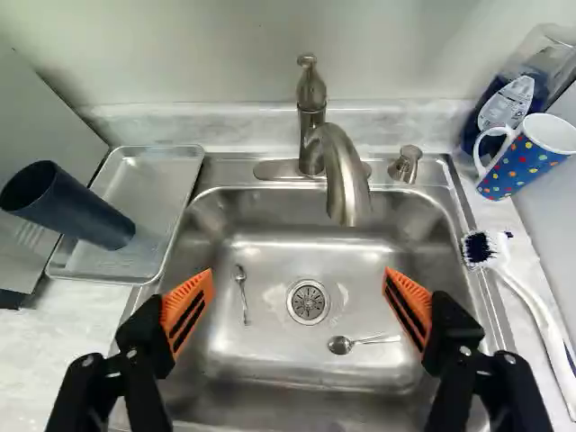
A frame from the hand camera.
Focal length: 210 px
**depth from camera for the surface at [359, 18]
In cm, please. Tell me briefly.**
32.6 centimetres or so.

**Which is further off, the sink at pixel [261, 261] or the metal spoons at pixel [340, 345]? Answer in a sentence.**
The farther one is the sink.

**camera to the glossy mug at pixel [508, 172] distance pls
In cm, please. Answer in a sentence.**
The camera is 36.4 centimetres from the glossy mug at pixel [508, 172].

